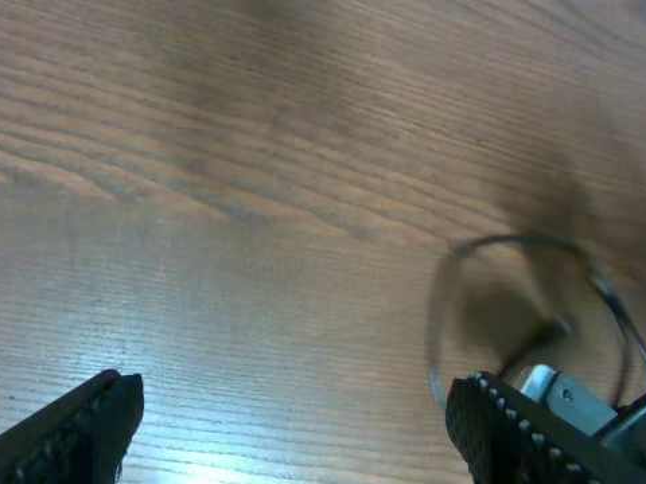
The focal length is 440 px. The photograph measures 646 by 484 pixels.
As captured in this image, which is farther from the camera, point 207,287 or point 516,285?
point 516,285

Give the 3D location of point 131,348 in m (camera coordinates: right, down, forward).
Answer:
(-0.124, 0.069, 0.275)

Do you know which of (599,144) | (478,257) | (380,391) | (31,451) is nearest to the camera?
(31,451)

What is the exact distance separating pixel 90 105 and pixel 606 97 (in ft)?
1.355

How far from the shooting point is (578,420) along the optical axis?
0.845ft

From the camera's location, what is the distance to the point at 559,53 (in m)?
0.376

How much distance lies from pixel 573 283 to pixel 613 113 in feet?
0.502

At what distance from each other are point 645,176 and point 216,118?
1.244 ft

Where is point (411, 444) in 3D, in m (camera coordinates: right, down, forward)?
(0.067, 0.155, 0.337)

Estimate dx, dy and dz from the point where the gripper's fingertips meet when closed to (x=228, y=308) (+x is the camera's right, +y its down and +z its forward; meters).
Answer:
(-0.058, 0.011, 0.199)

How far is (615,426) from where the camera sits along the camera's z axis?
26.5cm

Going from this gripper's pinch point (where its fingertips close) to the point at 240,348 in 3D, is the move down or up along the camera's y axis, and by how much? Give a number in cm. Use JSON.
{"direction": "down", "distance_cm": 3.9}

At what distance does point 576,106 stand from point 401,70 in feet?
0.541

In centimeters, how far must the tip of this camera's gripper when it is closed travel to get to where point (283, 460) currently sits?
24.4

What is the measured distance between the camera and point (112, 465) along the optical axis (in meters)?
0.088

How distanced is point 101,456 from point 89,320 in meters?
0.211

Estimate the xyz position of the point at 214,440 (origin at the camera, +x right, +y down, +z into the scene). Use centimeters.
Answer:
(-7.4, 13.5, 29.2)

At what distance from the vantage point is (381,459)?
1.081 feet

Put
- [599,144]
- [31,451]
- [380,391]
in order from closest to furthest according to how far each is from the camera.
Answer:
[31,451]
[380,391]
[599,144]

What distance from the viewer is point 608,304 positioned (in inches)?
15.52

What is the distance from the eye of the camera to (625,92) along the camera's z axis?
0.398 meters

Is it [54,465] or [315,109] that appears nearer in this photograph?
[54,465]

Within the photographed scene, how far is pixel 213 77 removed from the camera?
0.948 ft

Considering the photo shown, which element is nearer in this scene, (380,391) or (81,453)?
(81,453)

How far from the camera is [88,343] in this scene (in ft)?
0.875

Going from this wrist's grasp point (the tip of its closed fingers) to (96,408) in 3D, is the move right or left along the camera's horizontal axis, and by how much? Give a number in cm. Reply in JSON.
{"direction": "left", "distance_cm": 3.6}

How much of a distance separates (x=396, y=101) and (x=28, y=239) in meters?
0.267
